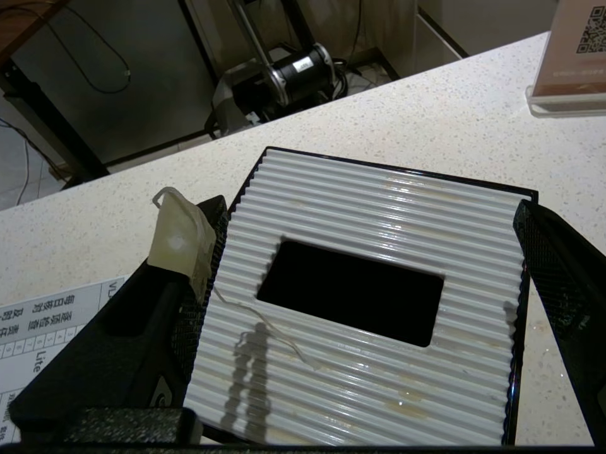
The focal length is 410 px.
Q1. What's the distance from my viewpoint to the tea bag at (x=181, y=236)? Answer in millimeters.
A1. 99

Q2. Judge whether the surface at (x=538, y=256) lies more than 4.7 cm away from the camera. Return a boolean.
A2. True

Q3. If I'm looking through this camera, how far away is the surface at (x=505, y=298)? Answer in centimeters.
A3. 14.7

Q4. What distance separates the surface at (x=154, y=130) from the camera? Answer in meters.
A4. 1.797

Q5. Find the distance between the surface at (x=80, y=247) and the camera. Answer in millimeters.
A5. 402

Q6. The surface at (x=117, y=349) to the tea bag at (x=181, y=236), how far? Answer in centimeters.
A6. 3.0

